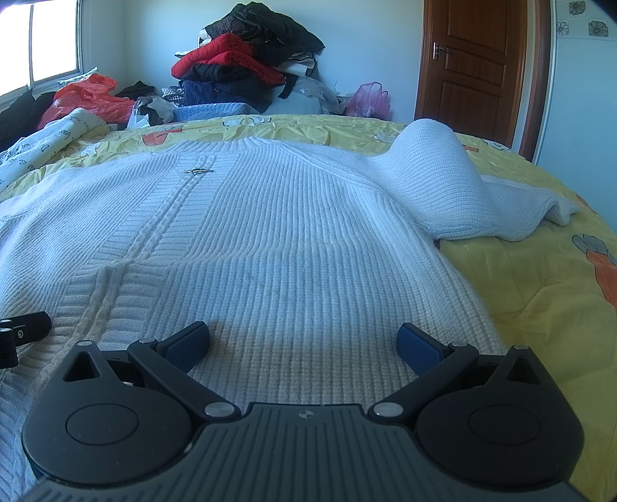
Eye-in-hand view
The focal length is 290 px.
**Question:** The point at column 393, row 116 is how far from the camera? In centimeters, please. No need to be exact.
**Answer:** 192

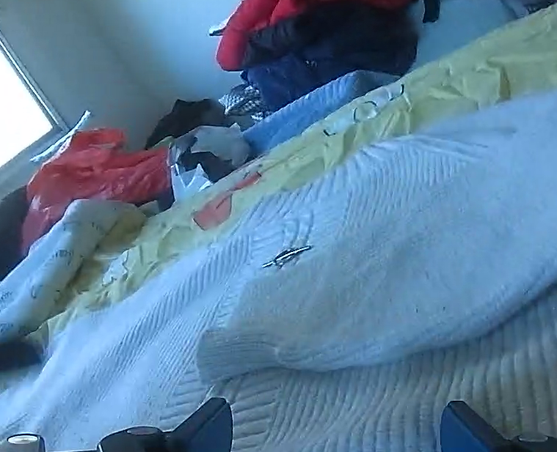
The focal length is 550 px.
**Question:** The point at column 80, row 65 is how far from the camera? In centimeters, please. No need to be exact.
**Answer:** 272

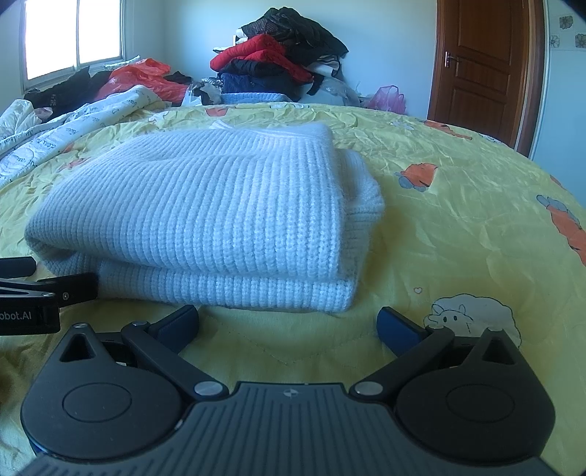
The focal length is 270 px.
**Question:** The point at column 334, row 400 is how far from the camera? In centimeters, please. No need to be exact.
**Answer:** 5

